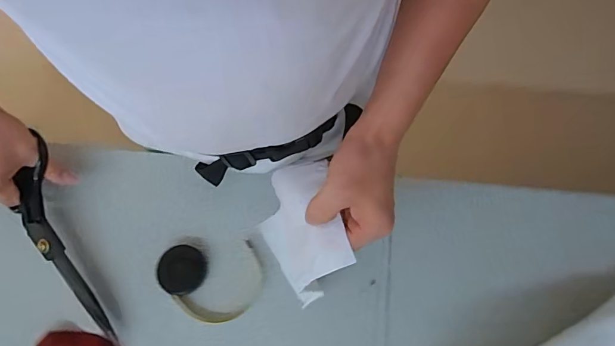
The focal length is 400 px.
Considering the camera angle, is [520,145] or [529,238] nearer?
[520,145]

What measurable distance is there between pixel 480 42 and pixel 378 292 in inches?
11.29

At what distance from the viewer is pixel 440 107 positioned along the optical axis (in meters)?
0.447

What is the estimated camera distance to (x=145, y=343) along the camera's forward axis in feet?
1.469

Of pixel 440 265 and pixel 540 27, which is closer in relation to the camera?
pixel 540 27

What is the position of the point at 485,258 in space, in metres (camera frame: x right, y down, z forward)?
(0.217, 0.103, 0.488)

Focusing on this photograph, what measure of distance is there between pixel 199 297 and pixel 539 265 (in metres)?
0.404

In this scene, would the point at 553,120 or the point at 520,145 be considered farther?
the point at 520,145

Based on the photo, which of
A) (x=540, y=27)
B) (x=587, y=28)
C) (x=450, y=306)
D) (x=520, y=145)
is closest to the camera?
(x=587, y=28)

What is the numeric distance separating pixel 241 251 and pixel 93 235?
0.605 feet

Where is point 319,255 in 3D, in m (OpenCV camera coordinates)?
(0.010, 0.071, 0.350)

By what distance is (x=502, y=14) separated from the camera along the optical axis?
36.5cm

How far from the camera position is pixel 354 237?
0.334 meters

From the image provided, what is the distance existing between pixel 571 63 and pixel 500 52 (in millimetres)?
73

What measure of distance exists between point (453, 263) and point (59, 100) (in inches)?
19.88

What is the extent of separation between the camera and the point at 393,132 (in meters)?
0.326

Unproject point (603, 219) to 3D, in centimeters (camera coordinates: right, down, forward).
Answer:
(35.9, 5.6, 48.7)

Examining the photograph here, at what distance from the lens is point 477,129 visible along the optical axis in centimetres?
41.7

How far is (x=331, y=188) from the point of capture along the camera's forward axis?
12.26 inches

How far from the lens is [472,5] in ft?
1.060

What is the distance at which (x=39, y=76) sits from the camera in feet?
1.492

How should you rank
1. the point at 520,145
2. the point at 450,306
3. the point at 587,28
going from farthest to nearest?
the point at 450,306 → the point at 520,145 → the point at 587,28

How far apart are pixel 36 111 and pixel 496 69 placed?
49.1 centimetres
